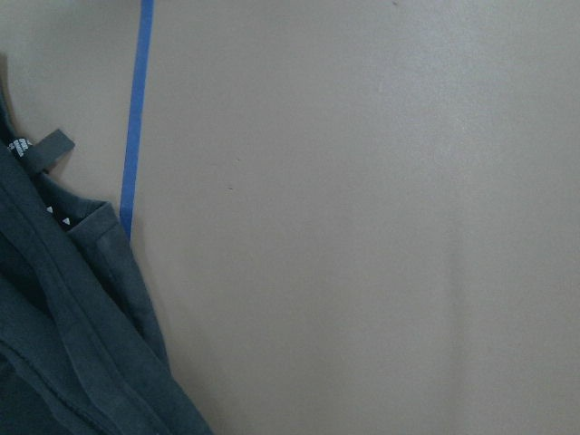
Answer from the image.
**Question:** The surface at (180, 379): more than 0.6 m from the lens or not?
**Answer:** nope

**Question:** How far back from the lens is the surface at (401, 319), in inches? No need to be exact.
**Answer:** ~10 in

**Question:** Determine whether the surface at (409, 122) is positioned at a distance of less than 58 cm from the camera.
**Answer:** yep

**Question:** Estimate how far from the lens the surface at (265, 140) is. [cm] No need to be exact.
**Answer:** ~29 cm

